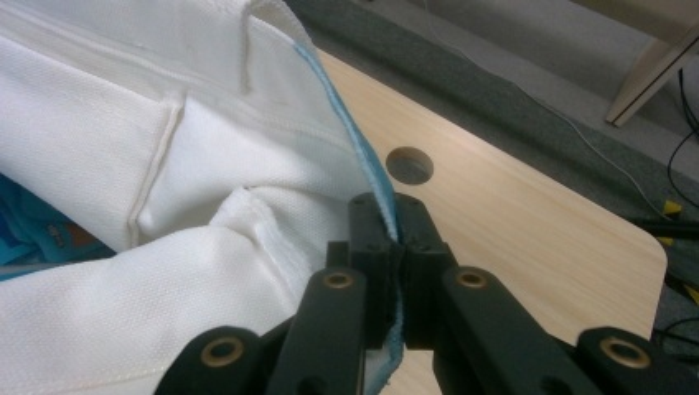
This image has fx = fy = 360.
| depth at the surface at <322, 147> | 15 cm |
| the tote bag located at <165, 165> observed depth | 18 cm |
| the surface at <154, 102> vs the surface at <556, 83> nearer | the surface at <154, 102> |
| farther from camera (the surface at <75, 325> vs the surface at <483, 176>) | the surface at <483, 176> |
